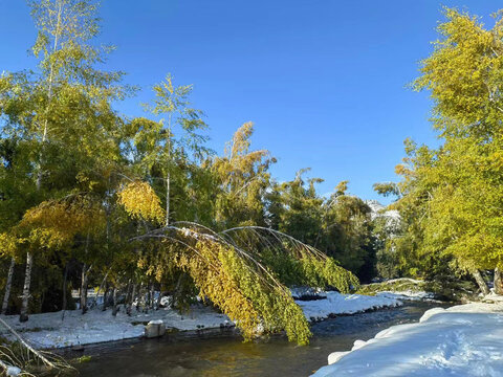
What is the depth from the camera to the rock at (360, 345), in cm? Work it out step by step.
Edge pixels: (351, 349), (366, 341)
Physical size across the view: about 40.5 cm
Size in pixels = sqrt((366 - 351)^2 + (349 - 341)^2) = 17 px
Focal length: about 350 px
Depth = focal length * physical size / size in pixels = 350 * 40.5 / 17 = 833.8 cm
